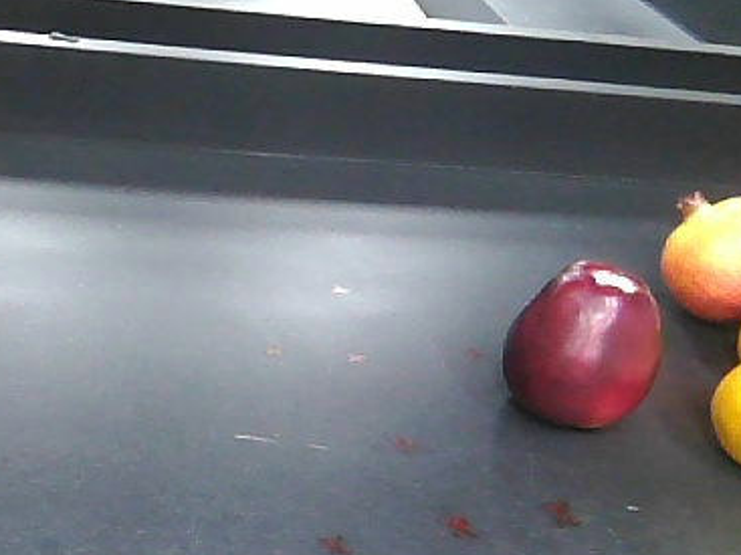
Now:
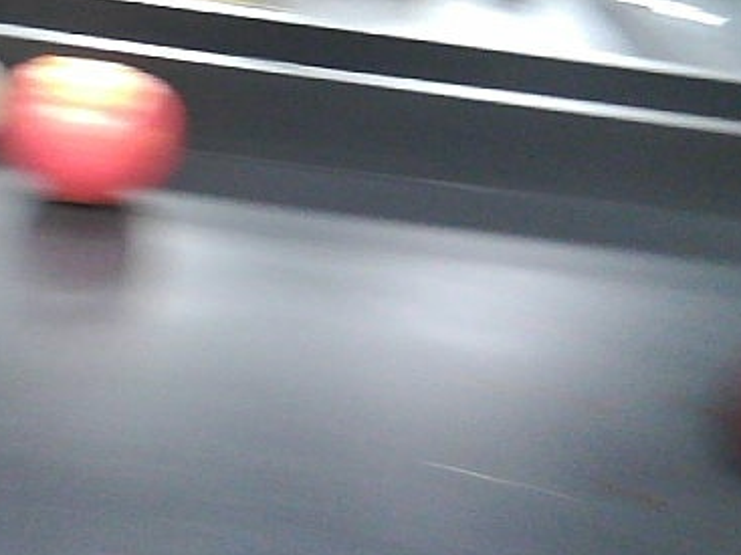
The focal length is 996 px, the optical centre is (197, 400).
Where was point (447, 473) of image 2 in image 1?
[235, 441]
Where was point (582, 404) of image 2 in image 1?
[371, 361]
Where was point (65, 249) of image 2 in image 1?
out of view
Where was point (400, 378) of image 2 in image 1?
[193, 350]
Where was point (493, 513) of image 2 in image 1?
[278, 476]
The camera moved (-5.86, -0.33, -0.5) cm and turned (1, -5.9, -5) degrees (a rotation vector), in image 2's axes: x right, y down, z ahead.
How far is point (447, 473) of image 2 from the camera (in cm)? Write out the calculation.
In image 1: (235, 441)
Lens distortion: small
Corrected for the turn = (235, 441) rotated by (-1, 5.9, 5) degrees = (334, 467)
Disparity in x = 334 − 447 = -113 px
Pixels from centre = 334 − 197 = 137 px
Depth = (focal length × move right − pixels from centre × move ahead) / disparity = (996 × (-5.86) − 137 × (-0.5)) / (-113) = (-5836.56 − (-68.5)) / (-113) = -5768.06 / (-113) = 51.0 cm
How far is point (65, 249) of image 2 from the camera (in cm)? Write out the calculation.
In image 1: out of view, so can't triangulate
Depth by eye ≈ 65.3 cm
